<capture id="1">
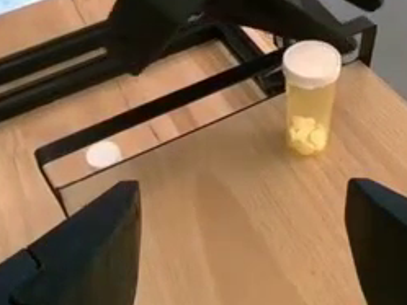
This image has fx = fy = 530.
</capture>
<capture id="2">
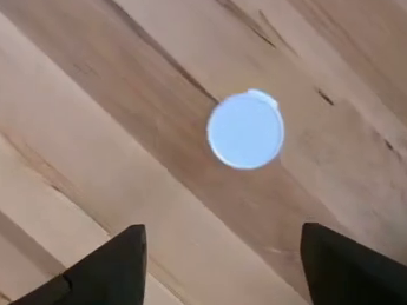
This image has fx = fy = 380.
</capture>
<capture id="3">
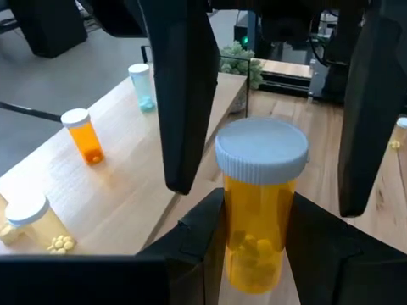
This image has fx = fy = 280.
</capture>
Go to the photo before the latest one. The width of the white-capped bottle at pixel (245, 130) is 3 cm.
